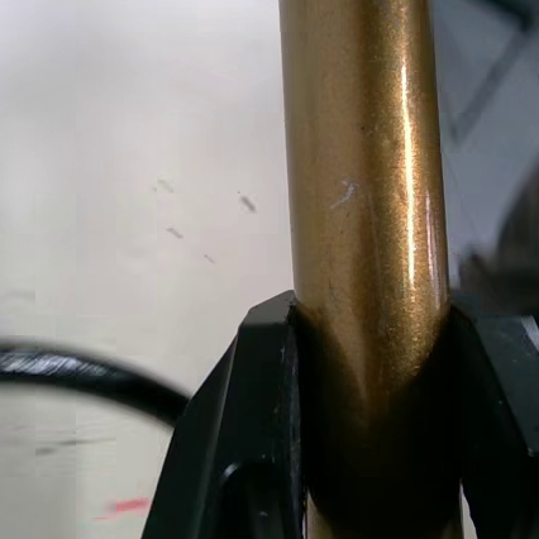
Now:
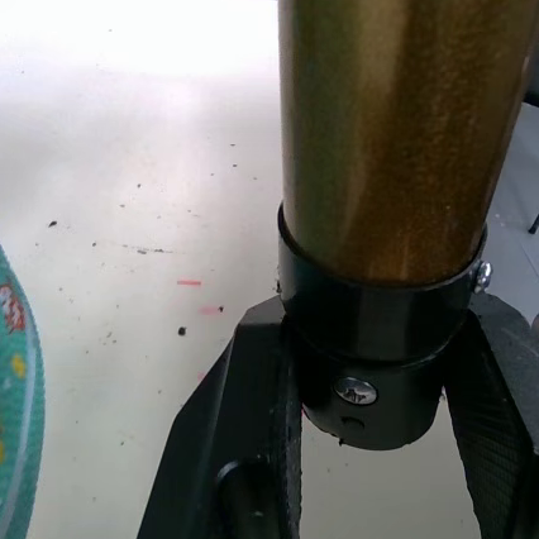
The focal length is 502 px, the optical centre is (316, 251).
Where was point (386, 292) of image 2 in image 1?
moved
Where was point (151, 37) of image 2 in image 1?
out of view
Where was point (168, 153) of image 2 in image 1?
[88, 241]
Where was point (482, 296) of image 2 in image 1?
on the gripper
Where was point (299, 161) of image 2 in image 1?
on the gripper
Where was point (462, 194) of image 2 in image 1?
on the gripper
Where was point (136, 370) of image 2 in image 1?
out of view
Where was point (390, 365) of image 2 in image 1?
moved
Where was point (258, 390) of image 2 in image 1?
on the gripper
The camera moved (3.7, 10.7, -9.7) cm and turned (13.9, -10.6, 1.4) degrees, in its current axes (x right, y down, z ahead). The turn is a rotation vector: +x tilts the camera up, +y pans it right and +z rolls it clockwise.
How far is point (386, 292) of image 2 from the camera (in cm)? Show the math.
In image 1: it moved, so can't triangulate
Depth by eye ≈ 6.3 cm
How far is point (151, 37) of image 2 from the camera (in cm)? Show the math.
In image 1: out of view, so can't triangulate
Depth by eye ≈ 42.9 cm
